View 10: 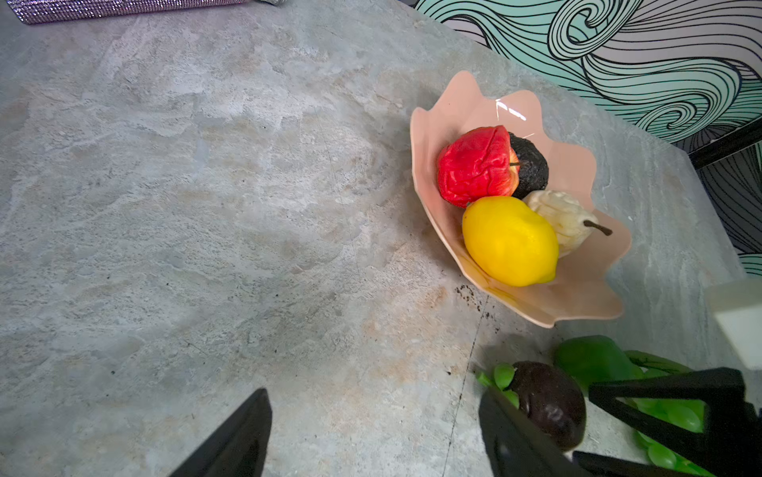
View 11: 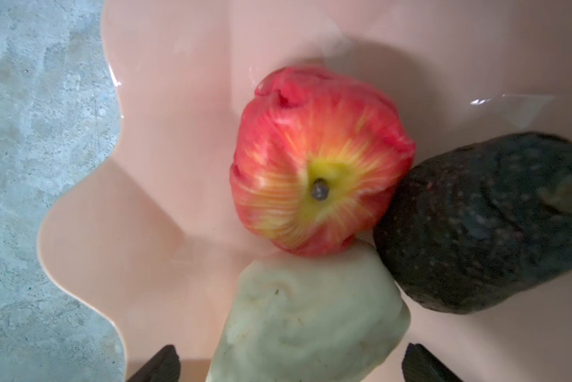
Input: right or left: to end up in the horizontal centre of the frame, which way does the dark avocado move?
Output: Left
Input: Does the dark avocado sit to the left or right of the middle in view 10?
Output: Right
